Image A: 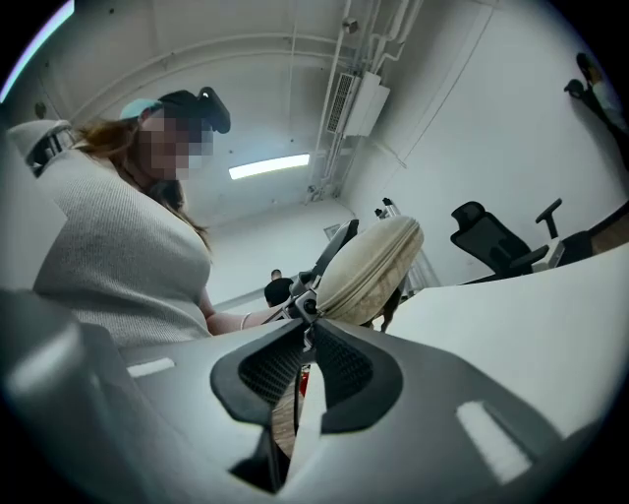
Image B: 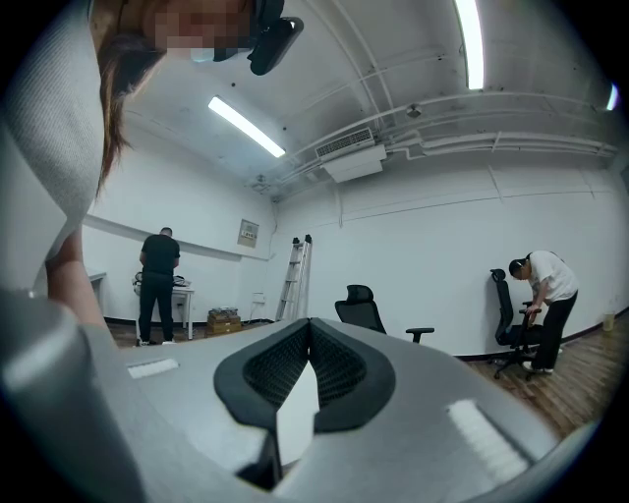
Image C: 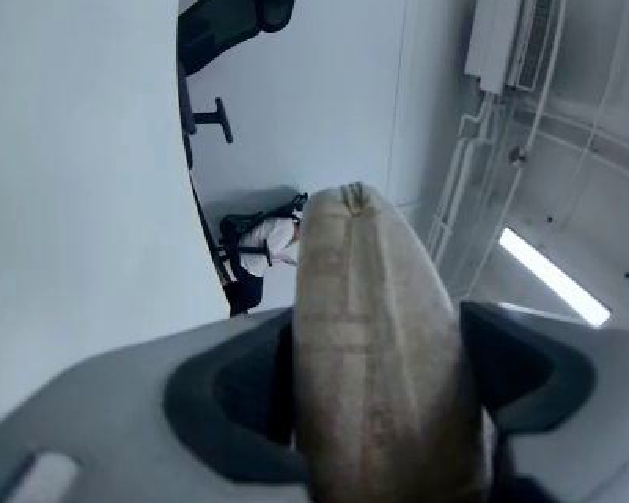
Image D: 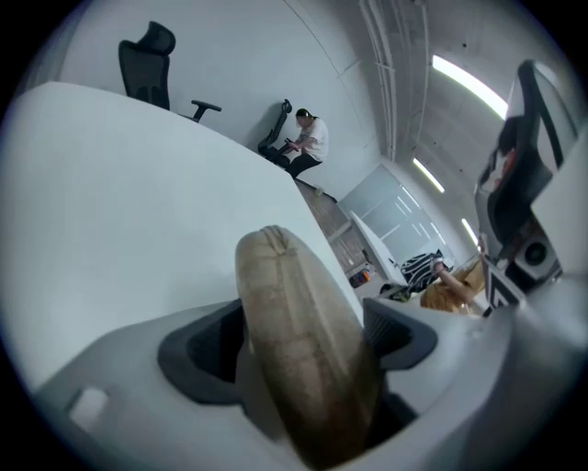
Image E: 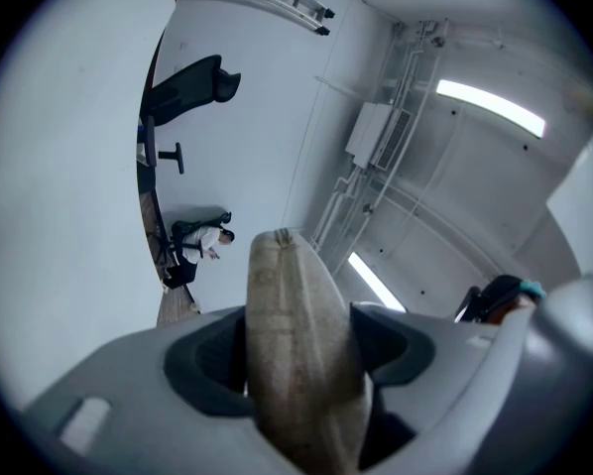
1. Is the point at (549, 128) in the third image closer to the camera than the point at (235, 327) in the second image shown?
Yes
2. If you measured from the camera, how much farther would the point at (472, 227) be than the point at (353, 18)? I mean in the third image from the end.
1.3 metres
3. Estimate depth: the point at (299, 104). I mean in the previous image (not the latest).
1.6 metres
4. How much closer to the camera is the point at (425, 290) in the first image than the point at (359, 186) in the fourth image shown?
3.9 metres
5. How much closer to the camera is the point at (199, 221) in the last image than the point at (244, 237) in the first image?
1.0 metres
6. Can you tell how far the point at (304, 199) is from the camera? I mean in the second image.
3.1 metres
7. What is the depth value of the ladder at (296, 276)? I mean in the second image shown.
2.6 metres
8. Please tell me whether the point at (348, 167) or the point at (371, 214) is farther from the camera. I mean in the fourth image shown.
The point at (371, 214)
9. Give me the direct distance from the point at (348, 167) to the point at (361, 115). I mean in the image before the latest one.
1.5 metres
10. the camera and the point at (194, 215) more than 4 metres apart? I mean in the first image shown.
No
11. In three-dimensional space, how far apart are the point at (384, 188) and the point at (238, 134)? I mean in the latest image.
1.9 metres
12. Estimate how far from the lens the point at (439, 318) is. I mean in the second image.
1.4 metres
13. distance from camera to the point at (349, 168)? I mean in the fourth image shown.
3.6 metres
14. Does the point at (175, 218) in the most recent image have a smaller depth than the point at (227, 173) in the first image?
Yes
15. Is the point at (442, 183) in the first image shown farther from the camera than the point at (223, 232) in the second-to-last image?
Yes
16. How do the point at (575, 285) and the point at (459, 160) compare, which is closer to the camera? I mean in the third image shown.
The point at (575, 285)
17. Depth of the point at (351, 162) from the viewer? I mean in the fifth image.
2.1 metres
